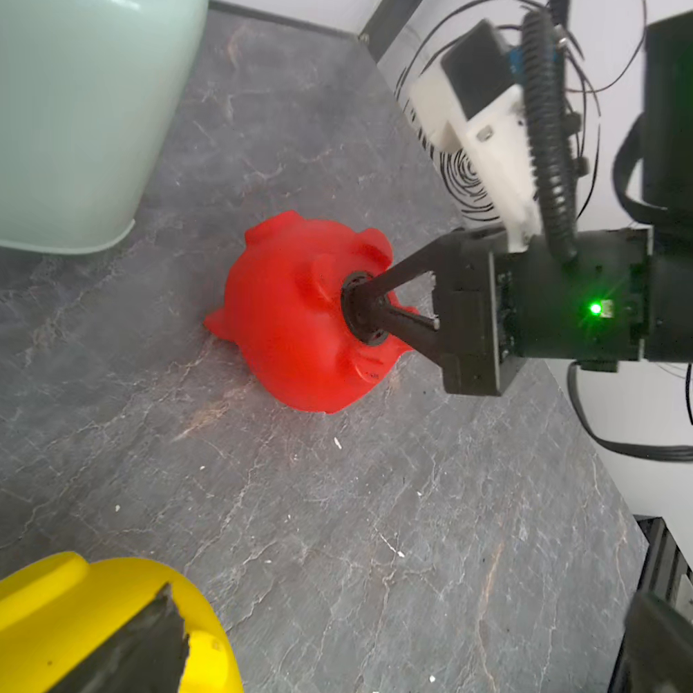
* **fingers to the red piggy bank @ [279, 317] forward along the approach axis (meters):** 0.18
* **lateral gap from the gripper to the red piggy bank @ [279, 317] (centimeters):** left: 7
